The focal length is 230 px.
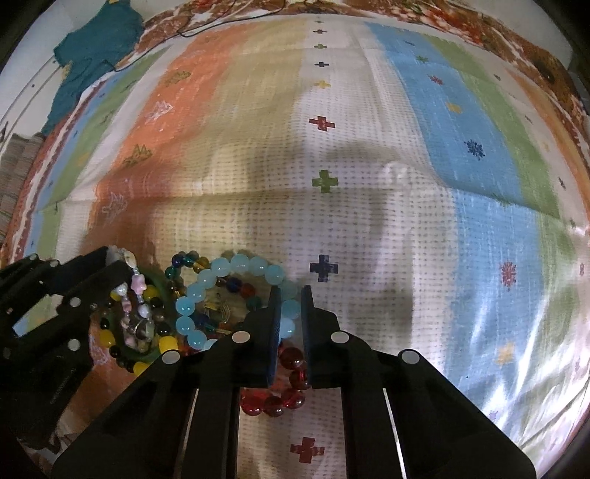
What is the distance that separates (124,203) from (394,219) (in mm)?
218

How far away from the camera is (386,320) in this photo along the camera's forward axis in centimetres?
11.3

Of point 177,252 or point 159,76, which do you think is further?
point 159,76

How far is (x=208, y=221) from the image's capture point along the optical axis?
0.144m

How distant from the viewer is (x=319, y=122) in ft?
0.526

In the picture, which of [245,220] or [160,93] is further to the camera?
[160,93]

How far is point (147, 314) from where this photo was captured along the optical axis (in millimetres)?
117

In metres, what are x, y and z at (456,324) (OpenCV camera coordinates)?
(0.098, 0.051, 0.105)

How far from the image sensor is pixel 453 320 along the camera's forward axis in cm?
10.6

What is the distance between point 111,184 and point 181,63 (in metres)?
0.228

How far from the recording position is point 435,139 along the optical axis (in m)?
0.148

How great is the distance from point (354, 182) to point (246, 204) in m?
0.071

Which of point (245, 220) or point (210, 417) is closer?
point (210, 417)

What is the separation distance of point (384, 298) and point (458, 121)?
7.43 inches

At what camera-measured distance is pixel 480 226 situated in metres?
0.119

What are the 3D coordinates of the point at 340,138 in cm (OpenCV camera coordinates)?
(3.4, -7.5, 15.3)

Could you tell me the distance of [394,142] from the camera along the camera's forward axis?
0.493 feet

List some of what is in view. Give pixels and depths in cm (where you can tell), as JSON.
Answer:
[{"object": "red bead bracelet", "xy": [291, 363]}, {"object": "patterned cloth", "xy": [368, 166], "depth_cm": 14.0}, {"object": "light blue bead bracelet", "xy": [240, 264]}]
